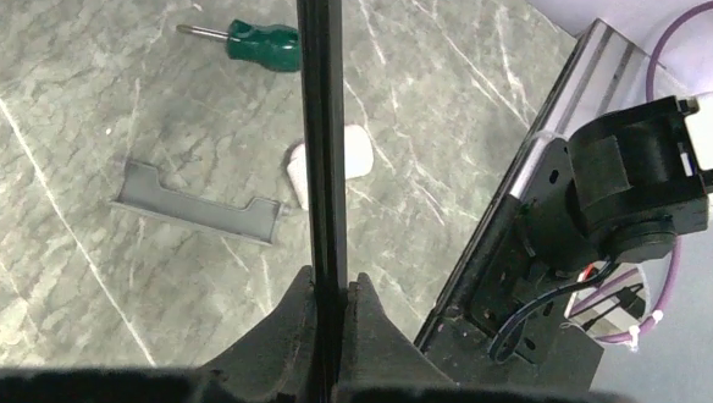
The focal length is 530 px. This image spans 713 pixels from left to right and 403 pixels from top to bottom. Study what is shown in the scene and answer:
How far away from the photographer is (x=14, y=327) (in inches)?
11.46

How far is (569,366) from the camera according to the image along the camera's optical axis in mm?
384

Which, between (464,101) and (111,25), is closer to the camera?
(111,25)

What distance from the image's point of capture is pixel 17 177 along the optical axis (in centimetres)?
32.4

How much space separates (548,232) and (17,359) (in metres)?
0.345

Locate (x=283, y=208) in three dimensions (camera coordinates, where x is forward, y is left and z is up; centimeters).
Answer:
(37.0, 5.0, -0.5)

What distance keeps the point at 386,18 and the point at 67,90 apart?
26.7 cm

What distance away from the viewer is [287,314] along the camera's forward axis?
0.107 m

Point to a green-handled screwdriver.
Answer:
(263, 45)

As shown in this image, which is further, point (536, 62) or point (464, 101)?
point (536, 62)

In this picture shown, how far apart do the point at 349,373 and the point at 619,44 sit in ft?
1.974

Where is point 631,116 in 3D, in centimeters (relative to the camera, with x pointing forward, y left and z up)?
(30.7, -16.2, 5.0)

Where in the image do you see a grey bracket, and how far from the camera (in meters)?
[195, 205], 0.351 meters

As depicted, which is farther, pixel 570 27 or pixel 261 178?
pixel 570 27

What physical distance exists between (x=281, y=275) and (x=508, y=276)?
0.171 m

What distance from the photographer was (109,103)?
0.363 meters

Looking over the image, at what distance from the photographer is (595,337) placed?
404 millimetres

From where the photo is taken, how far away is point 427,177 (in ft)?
1.380

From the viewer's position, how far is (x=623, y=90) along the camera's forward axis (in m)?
0.542
